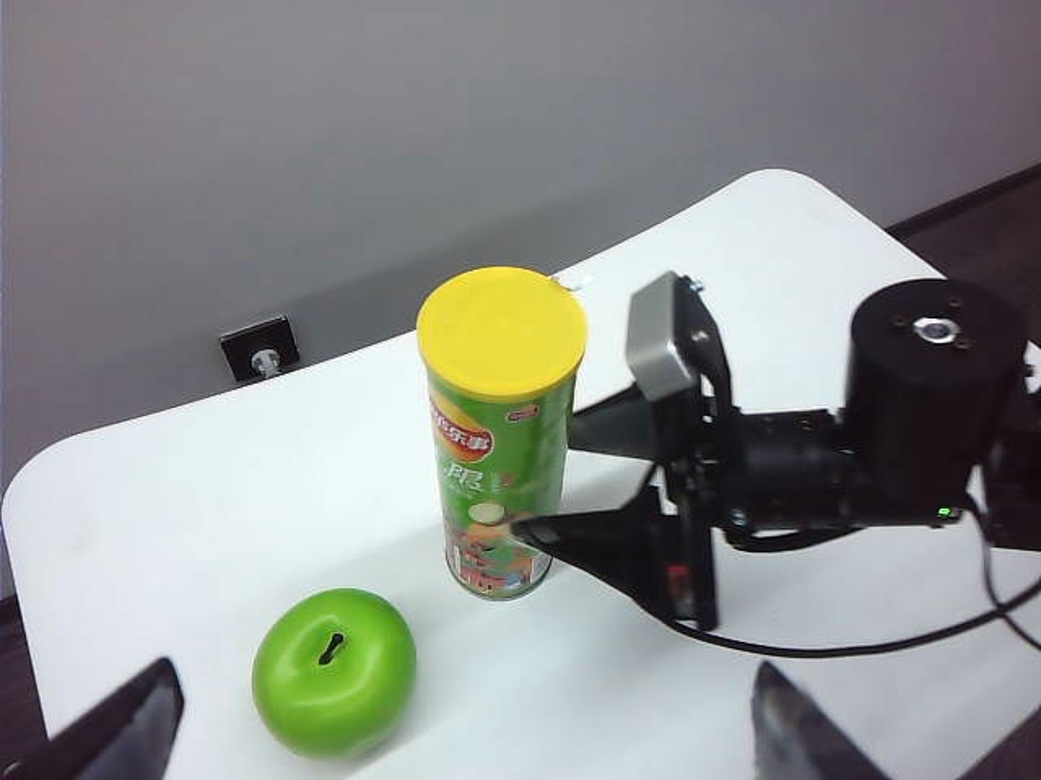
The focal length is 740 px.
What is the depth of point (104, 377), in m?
0.888
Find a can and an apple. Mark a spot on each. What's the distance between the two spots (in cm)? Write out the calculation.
Can: at (500, 332), depth ≈ 30.2 cm
Apple: at (334, 667), depth ≈ 35.3 cm
Gap across the image ≈ 17.6 cm
Depth gap = 35.3 - 30.2 = 5.1 cm
Distance = sqrt(gap across the image^2 + depth gap^2) = sqrt(17.6^2 + 5.1^2) = 18.3 cm
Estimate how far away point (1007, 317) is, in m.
0.280
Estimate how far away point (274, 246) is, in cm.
87.2
